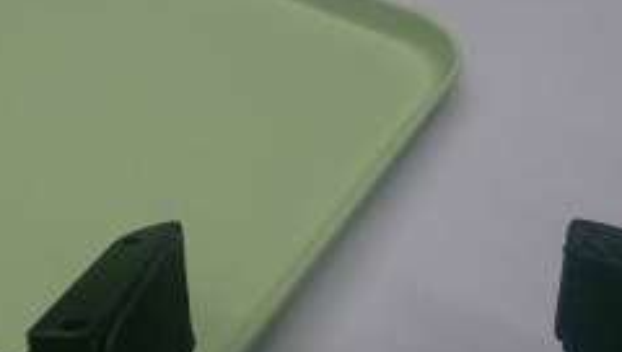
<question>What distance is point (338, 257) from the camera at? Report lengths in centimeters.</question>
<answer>16.6</answer>
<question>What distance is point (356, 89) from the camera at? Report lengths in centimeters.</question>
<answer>22.4</answer>
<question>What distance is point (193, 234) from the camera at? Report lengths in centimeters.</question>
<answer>16.7</answer>
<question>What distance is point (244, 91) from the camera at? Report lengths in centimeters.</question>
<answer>21.6</answer>
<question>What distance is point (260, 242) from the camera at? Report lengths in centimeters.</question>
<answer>16.7</answer>
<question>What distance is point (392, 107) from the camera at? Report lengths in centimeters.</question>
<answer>21.7</answer>
